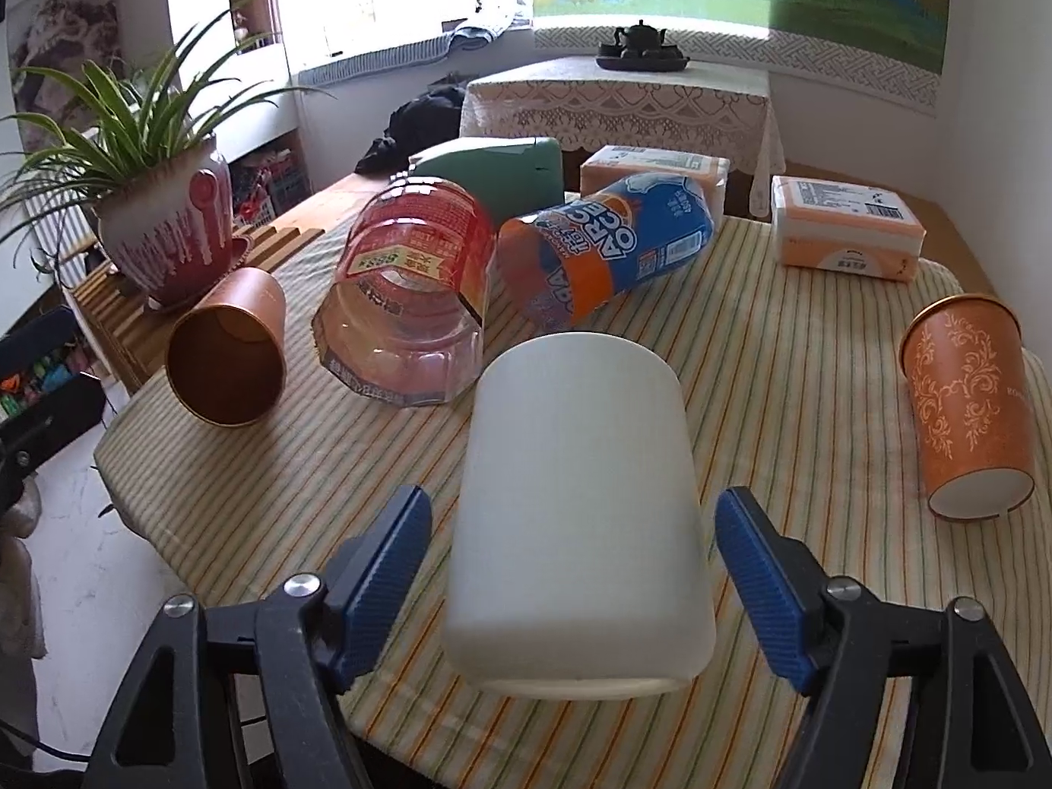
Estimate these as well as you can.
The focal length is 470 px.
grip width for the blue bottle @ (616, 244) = 6 cm
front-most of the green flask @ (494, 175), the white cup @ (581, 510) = The white cup
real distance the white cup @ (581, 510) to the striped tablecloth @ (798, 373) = 18 cm
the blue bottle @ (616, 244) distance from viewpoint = 24 cm
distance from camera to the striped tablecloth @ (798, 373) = 23 cm
